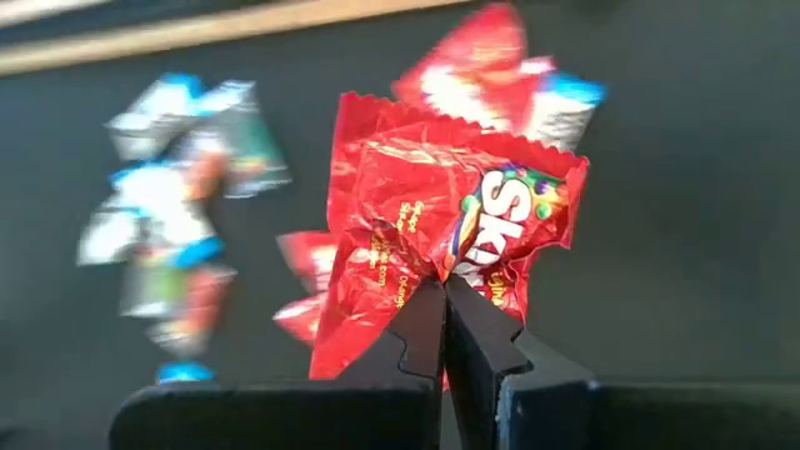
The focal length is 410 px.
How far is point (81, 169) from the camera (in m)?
0.362
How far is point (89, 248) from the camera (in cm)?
37.1
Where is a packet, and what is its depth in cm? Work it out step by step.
Pixel: (568, 98)
Edge pixels: (534, 100), (589, 121)
Span in the image = sqrt((589 - 534)^2 + (121 - 100)^2) = 59 px
Actual span ≈ 3.0 cm
Depth = focal length * actual span / span in the image = 410 * 3.0 / 59 = 20.8 cm
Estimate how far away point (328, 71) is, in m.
0.255
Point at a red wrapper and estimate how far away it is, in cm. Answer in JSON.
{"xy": [465, 194], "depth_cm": 10.2}
